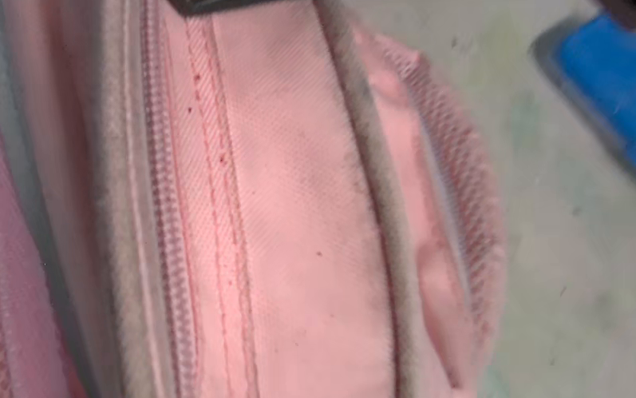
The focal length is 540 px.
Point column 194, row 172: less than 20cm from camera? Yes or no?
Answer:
yes
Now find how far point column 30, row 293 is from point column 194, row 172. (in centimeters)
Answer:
About 3.8cm.
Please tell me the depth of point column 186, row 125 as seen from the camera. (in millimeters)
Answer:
101mm, roughly.
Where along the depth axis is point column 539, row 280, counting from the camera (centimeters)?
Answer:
30.4cm from the camera.
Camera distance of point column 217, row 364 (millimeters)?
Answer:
Maybe 94mm.
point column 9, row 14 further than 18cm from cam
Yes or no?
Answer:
no
